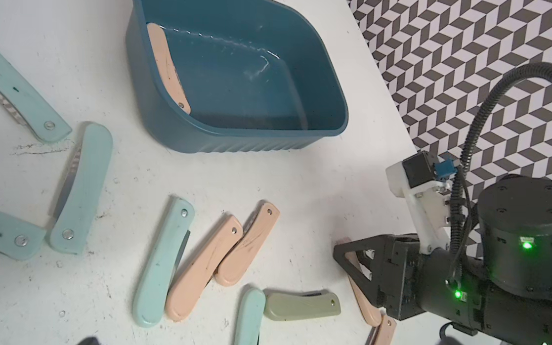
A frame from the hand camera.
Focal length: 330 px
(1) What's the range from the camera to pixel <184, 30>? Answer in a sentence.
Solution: The camera is separated from pixel <184, 30> by 37.1 centimetres.
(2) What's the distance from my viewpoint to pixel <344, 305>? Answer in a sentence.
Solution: Measured from the camera, pixel <344, 305> is 38.9 centimetres away.
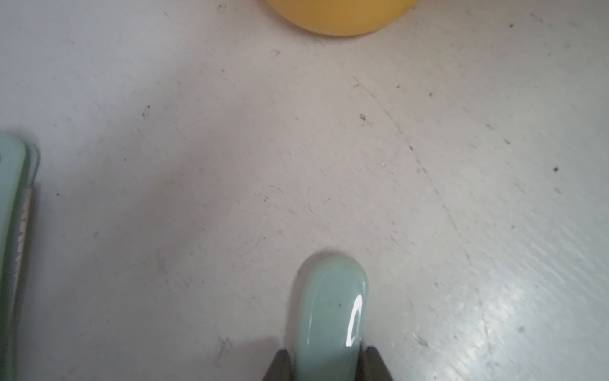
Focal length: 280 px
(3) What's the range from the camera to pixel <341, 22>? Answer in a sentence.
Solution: The camera is separated from pixel <341, 22> by 10.7 centimetres.
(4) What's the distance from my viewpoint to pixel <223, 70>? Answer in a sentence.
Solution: Measured from the camera, pixel <223, 70> is 11.9 centimetres away.
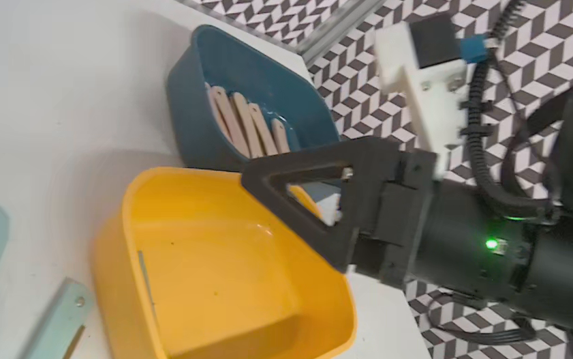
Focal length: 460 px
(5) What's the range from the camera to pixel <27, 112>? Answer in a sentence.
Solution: The camera is separated from pixel <27, 112> by 34.9 centimetres.
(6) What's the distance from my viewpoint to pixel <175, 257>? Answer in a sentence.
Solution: Measured from the camera, pixel <175, 257> is 40.2 centimetres away.
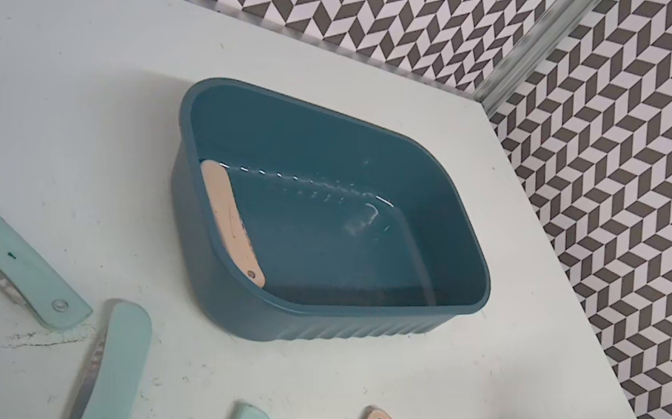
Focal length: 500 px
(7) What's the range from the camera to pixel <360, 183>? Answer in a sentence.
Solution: The camera is separated from pixel <360, 183> by 48.9 centimetres.
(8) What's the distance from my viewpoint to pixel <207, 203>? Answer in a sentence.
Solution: Measured from the camera, pixel <207, 203> is 30.3 centimetres away.
